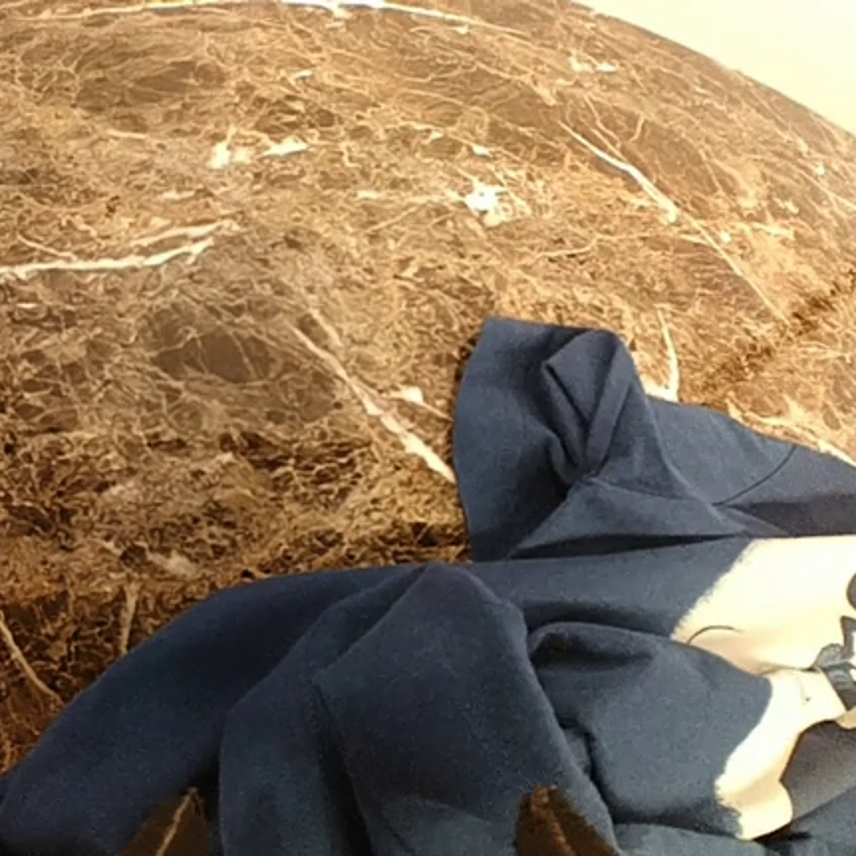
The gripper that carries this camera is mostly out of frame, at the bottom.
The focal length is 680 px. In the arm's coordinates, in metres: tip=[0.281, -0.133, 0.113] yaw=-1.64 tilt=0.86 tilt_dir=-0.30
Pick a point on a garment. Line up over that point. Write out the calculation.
Garment: pixel (358, 723)
Spot straight below the gripper: (299, 817)
Gap right in the image ≈ 0.011 m
Gap up in the image ≈ 0.020 m
Image right, in the arm's axes = (cos(yaw), sin(yaw)) = (cos(-1.64), sin(-1.64)) = (-0.069, -0.998)
Image up, in the arm's axes = (-sin(yaw), cos(yaw)) = (0.998, -0.069)
Move = gap right × image right + gap up × image up = 0.011 × (-0.069, -0.998) + 0.020 × (0.998, -0.069) = (0.019, -0.012) m
New position = tip + move = (0.281, -0.133) + (0.019, -0.012) = (0.300, -0.145) m
Length of the move = √(0.019² + (-0.012)²) = 0.022 m
Lined up before the move (within 0.02 m)? 0.022 ≥ 0.02, so no
